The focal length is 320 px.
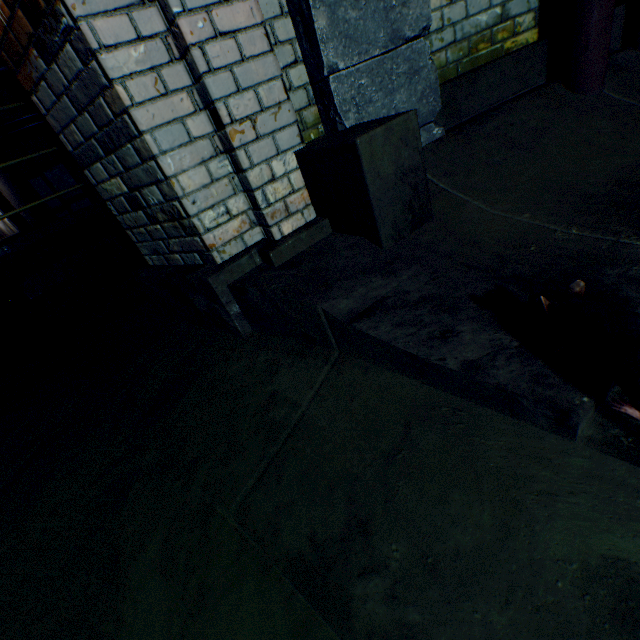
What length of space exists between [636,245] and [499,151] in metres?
0.97

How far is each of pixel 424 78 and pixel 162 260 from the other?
185cm

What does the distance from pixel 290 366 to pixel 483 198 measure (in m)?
1.26

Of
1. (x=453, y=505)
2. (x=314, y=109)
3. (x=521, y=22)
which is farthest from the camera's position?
(x=521, y=22)

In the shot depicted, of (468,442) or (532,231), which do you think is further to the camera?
(532,231)

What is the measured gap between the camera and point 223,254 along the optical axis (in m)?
1.69

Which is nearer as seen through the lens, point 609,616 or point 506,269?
point 609,616

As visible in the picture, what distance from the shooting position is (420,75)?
1.70 m

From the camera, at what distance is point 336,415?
1182mm

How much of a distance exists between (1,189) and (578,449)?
30.3ft

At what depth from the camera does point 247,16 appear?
1.31 meters

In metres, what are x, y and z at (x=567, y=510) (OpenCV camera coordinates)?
(0.56, 0.43, 0.73)

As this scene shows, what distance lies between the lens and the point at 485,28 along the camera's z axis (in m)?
1.95

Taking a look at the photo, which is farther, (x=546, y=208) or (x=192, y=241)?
(x=192, y=241)

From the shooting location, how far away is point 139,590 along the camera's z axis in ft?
3.56

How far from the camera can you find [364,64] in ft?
5.06

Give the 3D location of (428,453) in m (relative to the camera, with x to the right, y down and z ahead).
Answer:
(0.32, 0.40, 0.95)

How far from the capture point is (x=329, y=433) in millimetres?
1144

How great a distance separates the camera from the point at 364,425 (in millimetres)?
1104

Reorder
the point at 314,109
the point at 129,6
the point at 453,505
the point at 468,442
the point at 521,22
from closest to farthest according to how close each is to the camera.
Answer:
the point at 453,505 → the point at 468,442 → the point at 129,6 → the point at 314,109 → the point at 521,22

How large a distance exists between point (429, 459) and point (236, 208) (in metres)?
1.44

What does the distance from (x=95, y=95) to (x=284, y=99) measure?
0.81m

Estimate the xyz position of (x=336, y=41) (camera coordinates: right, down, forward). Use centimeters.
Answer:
(7, -126, 145)
